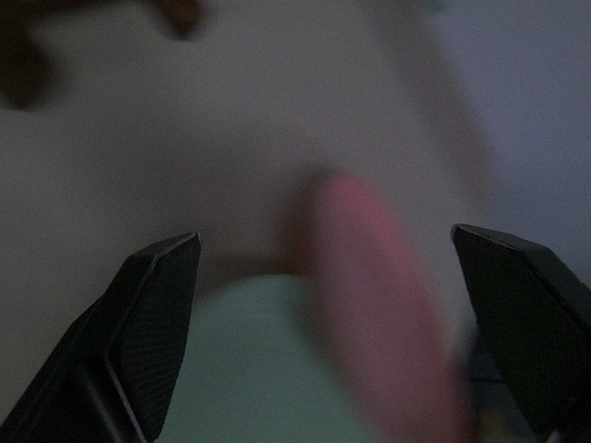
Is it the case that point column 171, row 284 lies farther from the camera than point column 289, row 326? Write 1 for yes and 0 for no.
0
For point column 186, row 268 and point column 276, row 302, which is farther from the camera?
point column 276, row 302
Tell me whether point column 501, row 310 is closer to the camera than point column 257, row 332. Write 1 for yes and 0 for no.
1
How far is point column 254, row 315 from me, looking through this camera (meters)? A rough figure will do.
0.18 meters
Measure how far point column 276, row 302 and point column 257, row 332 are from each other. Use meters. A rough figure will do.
0.02 meters
